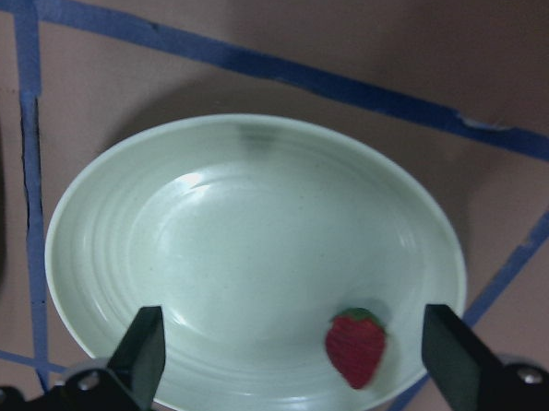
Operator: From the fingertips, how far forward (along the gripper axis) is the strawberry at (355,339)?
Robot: Approx. 62 mm.
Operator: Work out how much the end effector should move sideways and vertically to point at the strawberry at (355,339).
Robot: Right by 37 mm, then down by 43 mm.
